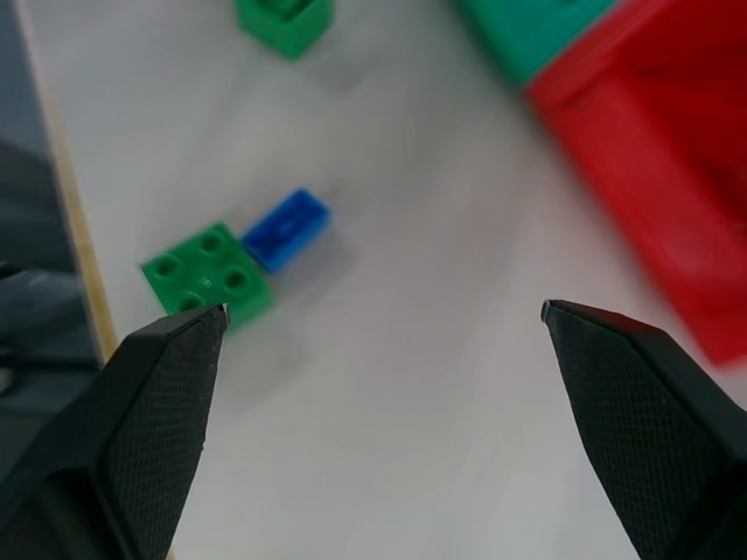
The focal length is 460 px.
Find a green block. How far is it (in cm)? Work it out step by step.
Position in the image: (206, 271)
Endpoints: (166, 309), (251, 261)
Size in the image = √((251 - 166)² + (309 - 261)²) = 98 px
Physical size ≈ 3.4 cm
Distance = focal length · physical size / size in the image = 460 · 3.4 / 98 = 16.0 cm
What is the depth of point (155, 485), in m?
0.068
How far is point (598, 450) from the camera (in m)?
0.081
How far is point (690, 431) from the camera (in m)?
0.061
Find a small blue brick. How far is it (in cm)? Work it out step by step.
Position in the image: (292, 226)
Endpoints: (255, 258), (319, 201)
Size in the image = √((319 - 255)² + (258 - 201)²) = 86 px
Physical size ≈ 3.5 cm
Distance = focal length · physical size / size in the image = 460 · 3.5 / 86 = 18.7 cm
